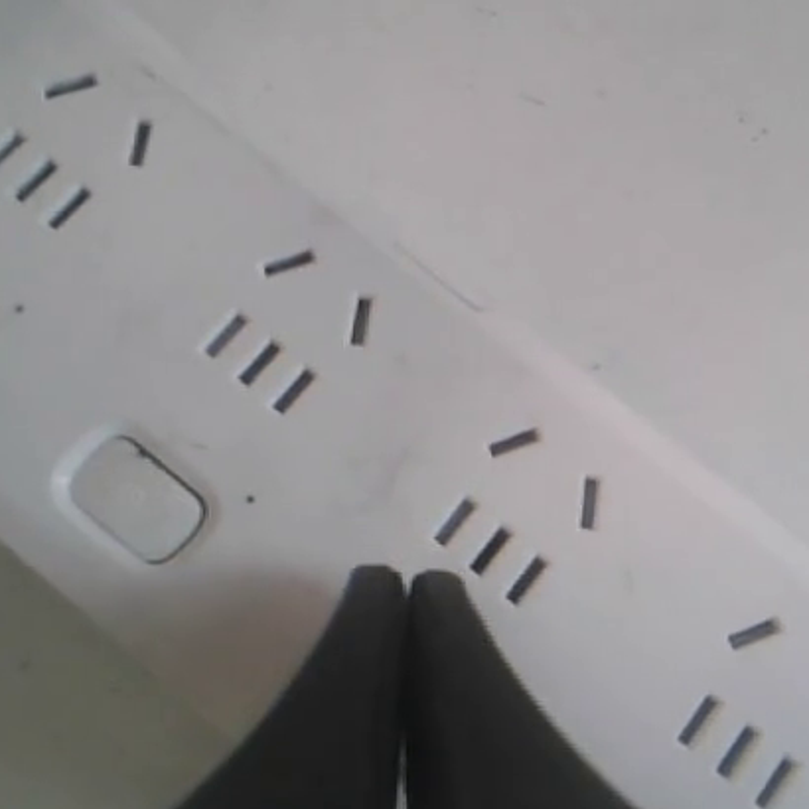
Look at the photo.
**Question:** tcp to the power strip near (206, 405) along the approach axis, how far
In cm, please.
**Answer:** approx. 1.9 cm

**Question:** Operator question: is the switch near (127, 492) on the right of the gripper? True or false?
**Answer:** false

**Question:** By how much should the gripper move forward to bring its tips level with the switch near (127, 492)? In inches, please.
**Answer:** approx. 0.5 in

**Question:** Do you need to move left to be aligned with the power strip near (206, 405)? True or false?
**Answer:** true

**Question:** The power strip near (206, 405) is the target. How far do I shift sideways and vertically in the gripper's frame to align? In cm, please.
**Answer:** left 2.7 cm; up 3.1 cm

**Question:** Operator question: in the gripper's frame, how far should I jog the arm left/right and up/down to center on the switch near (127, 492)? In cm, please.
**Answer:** left 3.6 cm; up 2.2 cm

